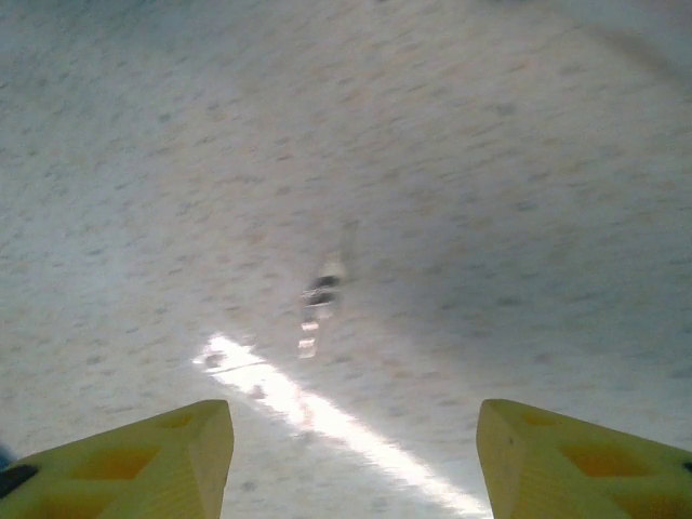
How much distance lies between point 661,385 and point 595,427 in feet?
0.333

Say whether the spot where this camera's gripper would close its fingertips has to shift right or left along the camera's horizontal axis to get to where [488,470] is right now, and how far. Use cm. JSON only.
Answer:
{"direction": "right", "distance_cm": 2.8}

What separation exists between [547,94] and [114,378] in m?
0.231

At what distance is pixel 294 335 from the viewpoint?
183 millimetres

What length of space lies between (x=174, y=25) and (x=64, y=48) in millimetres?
67

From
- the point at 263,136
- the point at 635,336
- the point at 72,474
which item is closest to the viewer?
the point at 72,474

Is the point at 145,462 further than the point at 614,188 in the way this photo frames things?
No

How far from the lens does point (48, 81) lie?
0.727 ft

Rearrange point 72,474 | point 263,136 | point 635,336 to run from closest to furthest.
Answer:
point 72,474 < point 635,336 < point 263,136

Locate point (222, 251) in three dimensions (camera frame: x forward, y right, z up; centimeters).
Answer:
(19.3, -5.7, 0.6)

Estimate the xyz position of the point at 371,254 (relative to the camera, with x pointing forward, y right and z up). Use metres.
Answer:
(0.176, 0.010, 0.004)

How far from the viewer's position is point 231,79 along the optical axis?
194mm

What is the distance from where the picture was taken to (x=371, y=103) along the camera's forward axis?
0.177 m

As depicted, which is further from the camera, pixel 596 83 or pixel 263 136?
pixel 263 136

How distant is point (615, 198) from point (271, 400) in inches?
6.26

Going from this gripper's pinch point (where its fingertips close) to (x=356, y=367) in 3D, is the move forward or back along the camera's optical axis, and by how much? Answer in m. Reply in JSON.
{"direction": "forward", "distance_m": 0.083}

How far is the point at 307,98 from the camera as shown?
0.604ft

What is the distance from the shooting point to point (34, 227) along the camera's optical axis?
8.73 inches

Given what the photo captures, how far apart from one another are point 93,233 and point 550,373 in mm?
219

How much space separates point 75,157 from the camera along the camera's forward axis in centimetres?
21.6

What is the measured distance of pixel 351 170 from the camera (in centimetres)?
17.9

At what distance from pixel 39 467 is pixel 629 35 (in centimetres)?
20.8

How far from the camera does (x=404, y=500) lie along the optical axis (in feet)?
0.558

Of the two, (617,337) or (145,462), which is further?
(617,337)

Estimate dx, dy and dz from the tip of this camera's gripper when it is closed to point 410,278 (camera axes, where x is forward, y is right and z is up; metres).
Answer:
(0.079, 0.024, 0.029)

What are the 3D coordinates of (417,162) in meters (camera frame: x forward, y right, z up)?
(0.172, 0.028, 0.041)

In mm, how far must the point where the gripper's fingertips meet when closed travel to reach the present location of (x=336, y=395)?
88
